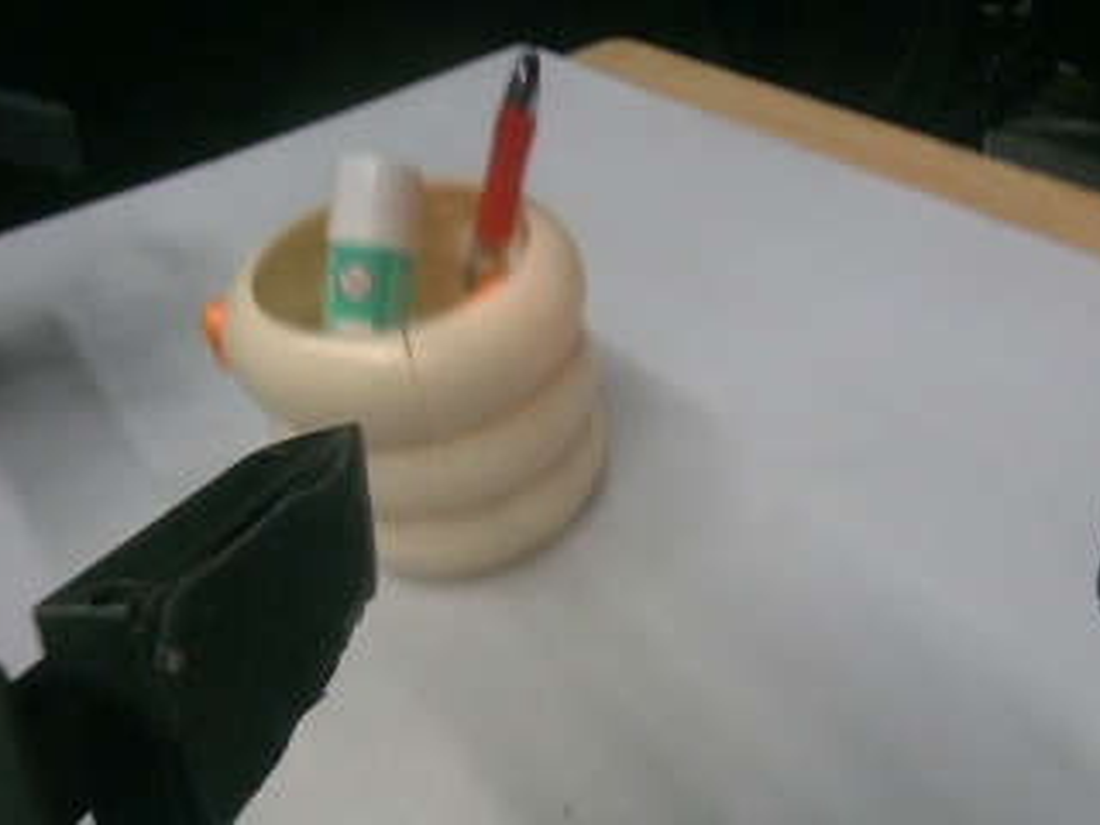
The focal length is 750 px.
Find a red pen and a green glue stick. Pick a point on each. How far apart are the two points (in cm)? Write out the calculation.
Red pen: at (517, 128), depth ≈ 20.3 cm
Green glue stick: at (372, 218), depth ≈ 21.2 cm
Offset in the image plane ≈ 4.8 cm
Depth offset = 21.2 - 20.3 = 0.9 cm
Total distance = √(offset in the image plane² + depth offset²) = √(4.8² + 0.9²) = 4.9 cm
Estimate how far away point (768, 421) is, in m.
0.293
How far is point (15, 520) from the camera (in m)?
0.275
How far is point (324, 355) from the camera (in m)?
0.181
